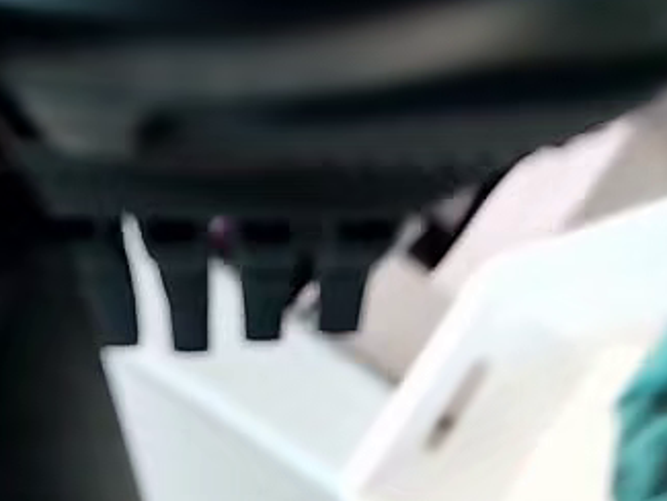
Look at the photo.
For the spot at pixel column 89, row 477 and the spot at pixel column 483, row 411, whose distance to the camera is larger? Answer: The spot at pixel column 483, row 411.
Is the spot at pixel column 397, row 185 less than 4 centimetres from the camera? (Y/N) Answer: N.
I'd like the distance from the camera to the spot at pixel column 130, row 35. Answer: 5.1 centimetres.
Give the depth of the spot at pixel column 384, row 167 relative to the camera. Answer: 7.2 centimetres.
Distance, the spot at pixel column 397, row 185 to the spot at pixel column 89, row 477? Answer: 5.2 centimetres.
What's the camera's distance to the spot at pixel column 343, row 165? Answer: 7.0 centimetres.
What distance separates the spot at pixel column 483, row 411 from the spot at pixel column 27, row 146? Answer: 50.5 centimetres.
